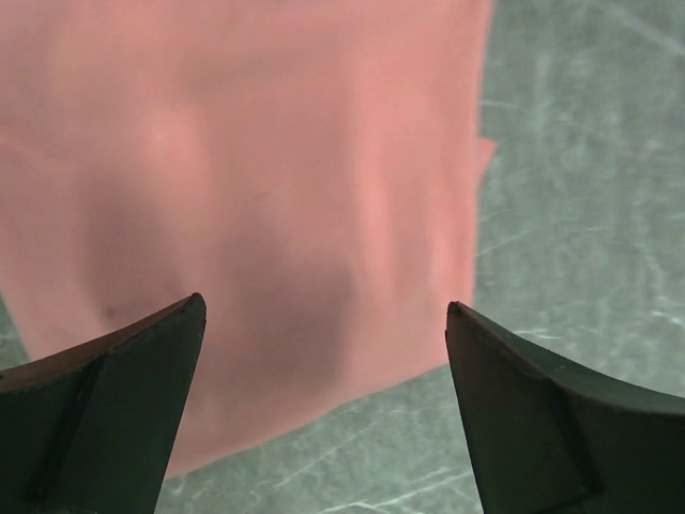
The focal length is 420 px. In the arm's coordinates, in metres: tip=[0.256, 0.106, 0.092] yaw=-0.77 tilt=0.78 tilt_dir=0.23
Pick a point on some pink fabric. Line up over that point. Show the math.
Pink fabric: at (272, 157)
Where the gripper would land: (271, 269)
Offset right in the picture ≈ 0.002 m
Offset up in the picture ≈ 0.051 m
Picture right, in the arm's axes = (cos(yaw), sin(yaw)) = (cos(-0.77), sin(-0.77)) = (0.718, -0.696)
Picture up, in the arm's axes = (-sin(yaw), cos(yaw)) = (0.696, 0.718)
Move = offset right · picture right + offset up · picture up = 0.002 · (0.718, -0.696) + 0.051 · (0.696, 0.718) = (0.037, 0.035) m
New position = tip + move = (0.256, 0.106) + (0.037, 0.035) = (0.293, 0.141) m
Distance to move = √(0.037² + 0.035²) = 0.051 m
Lined up before moving (within 0.02 m)? 0.051 ≥ 0.02, so no
